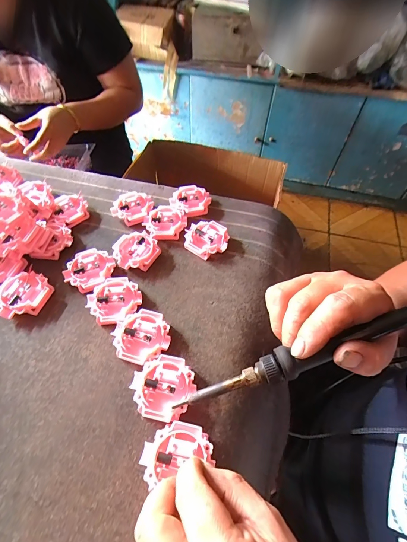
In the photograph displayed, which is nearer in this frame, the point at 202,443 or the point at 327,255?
the point at 202,443

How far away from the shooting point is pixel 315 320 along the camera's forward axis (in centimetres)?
18.8

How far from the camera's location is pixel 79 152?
77.5 cm

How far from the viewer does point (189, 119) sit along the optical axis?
1.25 metres

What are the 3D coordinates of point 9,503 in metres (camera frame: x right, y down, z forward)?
(-0.145, 0.174, 0.211)

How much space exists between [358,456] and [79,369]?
0.30m

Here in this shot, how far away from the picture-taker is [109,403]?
0.25 metres

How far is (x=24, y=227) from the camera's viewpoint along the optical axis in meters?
0.33

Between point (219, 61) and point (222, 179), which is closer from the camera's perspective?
point (222, 179)

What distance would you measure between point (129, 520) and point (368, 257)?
4.216 feet

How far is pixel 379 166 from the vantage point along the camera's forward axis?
1229 mm

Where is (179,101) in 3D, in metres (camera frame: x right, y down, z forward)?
(-0.101, -0.712, 1.187)

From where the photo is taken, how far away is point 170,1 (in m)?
1.13

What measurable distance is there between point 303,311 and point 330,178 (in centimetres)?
131.8

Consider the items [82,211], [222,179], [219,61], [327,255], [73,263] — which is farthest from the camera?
[327,255]

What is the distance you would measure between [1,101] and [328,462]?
1.04 meters

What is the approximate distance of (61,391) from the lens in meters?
0.26

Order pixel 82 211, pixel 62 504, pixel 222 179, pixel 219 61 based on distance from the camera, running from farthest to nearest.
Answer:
pixel 219 61
pixel 222 179
pixel 82 211
pixel 62 504

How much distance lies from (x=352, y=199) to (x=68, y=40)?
1.27 m

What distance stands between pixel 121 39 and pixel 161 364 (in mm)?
847

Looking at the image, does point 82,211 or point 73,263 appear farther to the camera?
point 82,211

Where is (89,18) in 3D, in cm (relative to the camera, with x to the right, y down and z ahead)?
(-26.1, -58.0, 64.8)

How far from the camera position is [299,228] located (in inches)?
50.69
